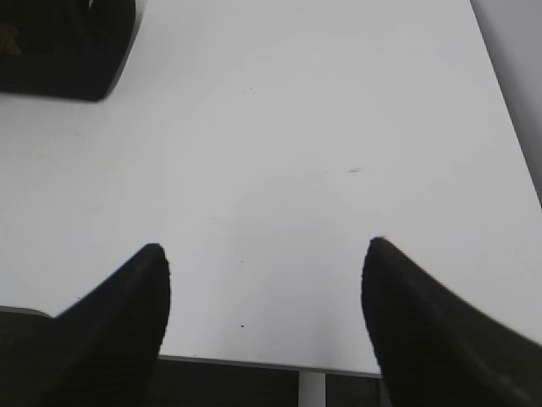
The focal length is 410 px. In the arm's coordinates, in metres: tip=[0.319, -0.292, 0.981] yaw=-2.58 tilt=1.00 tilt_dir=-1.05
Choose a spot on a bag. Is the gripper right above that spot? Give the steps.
Bag: pixel (63, 47)
Spot straight below the gripper: (245, 387)
Error right in the image ~ -0.182 m
Error up in the image ~ 0.294 m
Image right, in the arm's axes = (cos(yaw), sin(yaw)) = (cos(-2.58), sin(-2.58)) = (-0.846, -0.533)
Image up, in the arm's axes = (-sin(yaw), cos(yaw)) = (0.533, -0.846)
Move = error right * image right + error up * image up = -0.182 * (-0.846, -0.533) + 0.294 * (0.533, -0.846) = (0.311, -0.152) m
Target = tip + move = (0.319, -0.292) + (0.311, -0.152) = (0.630, -0.444) m
Length of the move = sqrt(0.311**2 + (-0.152)**2) = 0.346 m
Lined up (within 0.02 m)? 0.346 >= 0.02, so no
